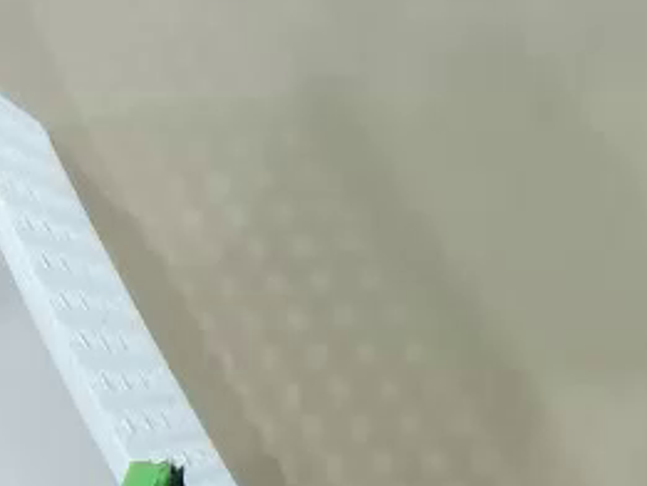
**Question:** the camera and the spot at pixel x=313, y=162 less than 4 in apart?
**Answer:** nope

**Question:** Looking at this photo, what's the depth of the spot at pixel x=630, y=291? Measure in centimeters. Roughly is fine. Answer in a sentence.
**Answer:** The distance between the lens and the spot at pixel x=630, y=291 is 24 cm.

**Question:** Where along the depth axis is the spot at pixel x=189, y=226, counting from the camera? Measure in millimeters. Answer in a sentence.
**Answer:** Seen from the camera, the spot at pixel x=189, y=226 lies at a depth of 269 mm.

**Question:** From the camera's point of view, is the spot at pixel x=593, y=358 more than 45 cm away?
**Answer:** nope

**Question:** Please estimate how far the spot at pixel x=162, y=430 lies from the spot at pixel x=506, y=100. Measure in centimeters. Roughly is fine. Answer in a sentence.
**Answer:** The vector from the spot at pixel x=162, y=430 to the spot at pixel x=506, y=100 has a length of 13 cm.

